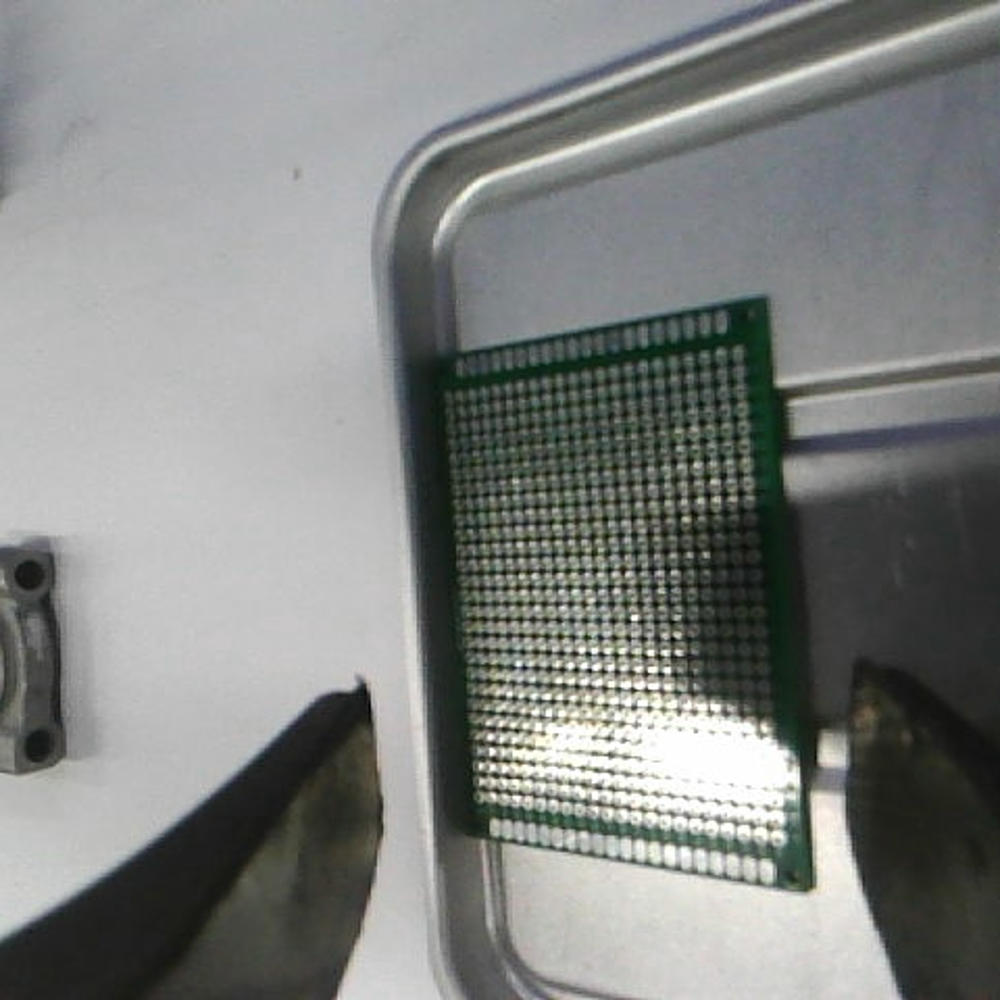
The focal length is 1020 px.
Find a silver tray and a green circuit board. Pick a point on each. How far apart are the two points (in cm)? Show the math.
Silver tray: at (988, 207), depth ≈ 12.1 cm
Green circuit board: at (623, 594), depth ≈ 15.2 cm
Offset in the image plane ≈ 6.5 cm
Depth offset = 15.2 - 12.1 = 3.1 cm
Distance = sqrt(offset in the image plane^2 + depth offset^2) = sqrt(6.5^2 + 3.1^2) = 7.2 cm
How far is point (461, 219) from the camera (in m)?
0.168
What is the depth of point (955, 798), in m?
0.087
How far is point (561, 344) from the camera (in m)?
0.157
